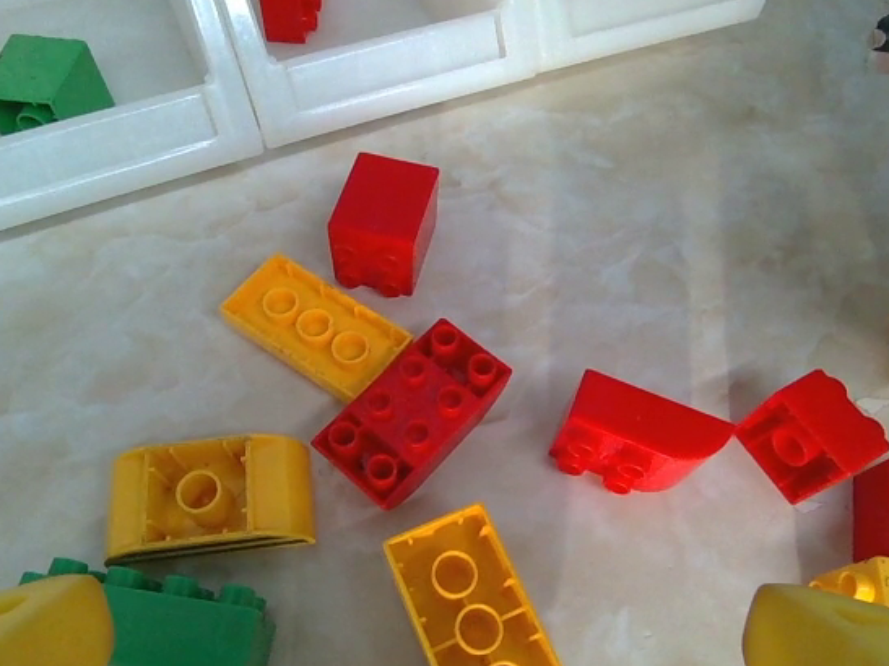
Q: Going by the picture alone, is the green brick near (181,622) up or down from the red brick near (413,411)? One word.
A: Down
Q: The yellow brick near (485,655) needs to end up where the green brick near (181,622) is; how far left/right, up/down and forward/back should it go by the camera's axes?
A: 7.9 cm to the left, 1.2 cm up, 0.9 cm back
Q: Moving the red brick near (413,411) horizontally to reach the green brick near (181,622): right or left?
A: Left
